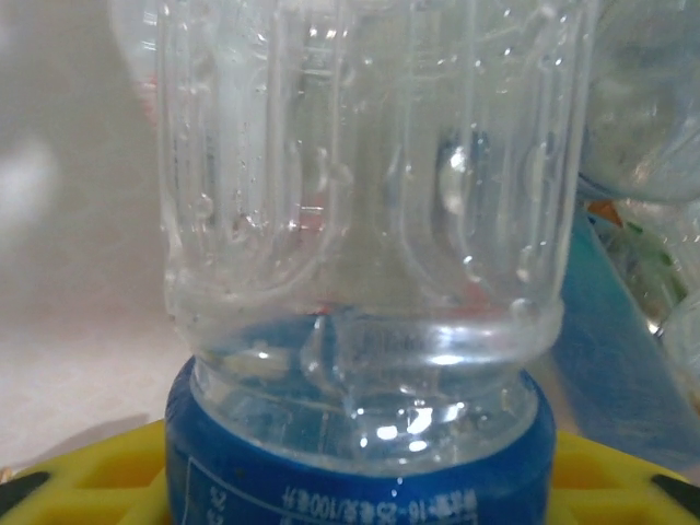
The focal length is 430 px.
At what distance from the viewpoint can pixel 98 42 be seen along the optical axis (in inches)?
12.36

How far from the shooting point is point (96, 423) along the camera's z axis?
560mm

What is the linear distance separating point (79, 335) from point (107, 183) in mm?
185

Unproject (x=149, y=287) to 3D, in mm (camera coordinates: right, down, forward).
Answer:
(-221, 23, 473)

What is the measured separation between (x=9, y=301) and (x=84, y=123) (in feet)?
0.614

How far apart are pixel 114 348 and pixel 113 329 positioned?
0.103ft

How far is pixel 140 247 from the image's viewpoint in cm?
43.7

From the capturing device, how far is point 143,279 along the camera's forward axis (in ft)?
1.520

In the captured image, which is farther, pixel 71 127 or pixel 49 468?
pixel 71 127

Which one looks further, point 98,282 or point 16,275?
point 98,282

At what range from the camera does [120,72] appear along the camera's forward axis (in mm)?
333

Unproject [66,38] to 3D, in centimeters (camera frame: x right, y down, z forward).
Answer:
(-20.1, -16.1, 30.3)

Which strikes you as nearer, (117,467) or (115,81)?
(117,467)

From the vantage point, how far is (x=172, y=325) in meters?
0.528

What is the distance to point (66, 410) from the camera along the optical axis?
0.515m

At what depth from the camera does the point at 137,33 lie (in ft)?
1.061

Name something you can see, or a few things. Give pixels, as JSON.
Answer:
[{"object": "clear ribbed bottle", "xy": [361, 219]}]

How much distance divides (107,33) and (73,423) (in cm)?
46.5
